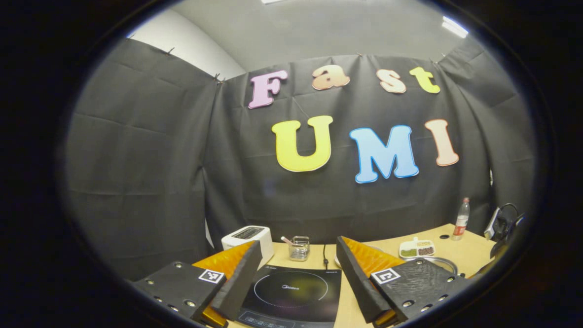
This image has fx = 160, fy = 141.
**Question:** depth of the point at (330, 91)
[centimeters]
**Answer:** 88 cm.

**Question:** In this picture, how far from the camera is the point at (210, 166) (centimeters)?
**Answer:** 102 cm.

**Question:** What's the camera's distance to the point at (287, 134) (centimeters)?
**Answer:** 90 cm.

